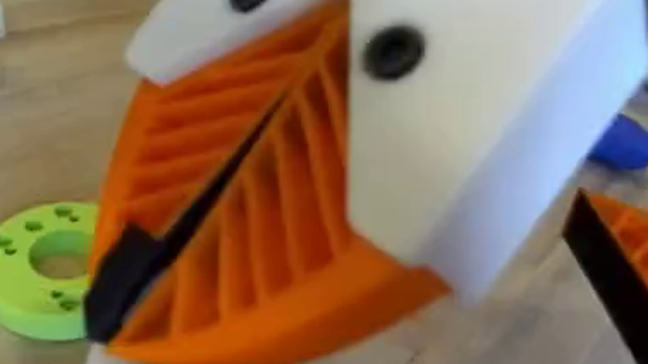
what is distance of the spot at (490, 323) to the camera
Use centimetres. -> The spot at (490, 323) sits about 40.5 centimetres away.
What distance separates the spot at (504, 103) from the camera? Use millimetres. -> Its depth is about 104 millimetres.
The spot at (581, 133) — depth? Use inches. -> The depth is 4.7 inches.
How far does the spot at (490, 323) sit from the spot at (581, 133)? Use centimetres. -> Looks like 30.8 centimetres.
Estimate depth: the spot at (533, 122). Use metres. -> It's about 0.107 metres away.
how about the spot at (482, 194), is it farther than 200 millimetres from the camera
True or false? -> False.
